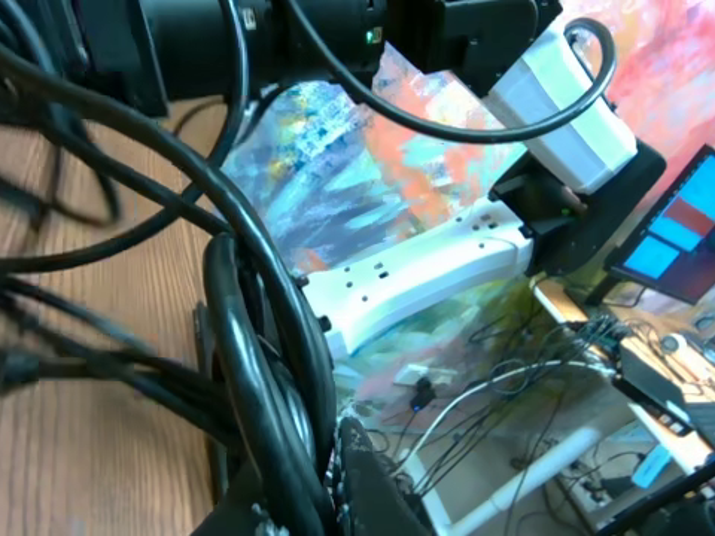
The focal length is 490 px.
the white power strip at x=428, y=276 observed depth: 40.4 cm
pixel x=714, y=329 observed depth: 184.7 cm
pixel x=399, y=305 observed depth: 40.6 cm
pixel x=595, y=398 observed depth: 158.9 cm
